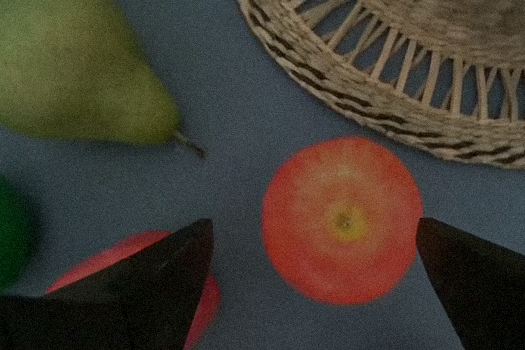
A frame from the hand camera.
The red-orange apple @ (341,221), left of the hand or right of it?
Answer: right
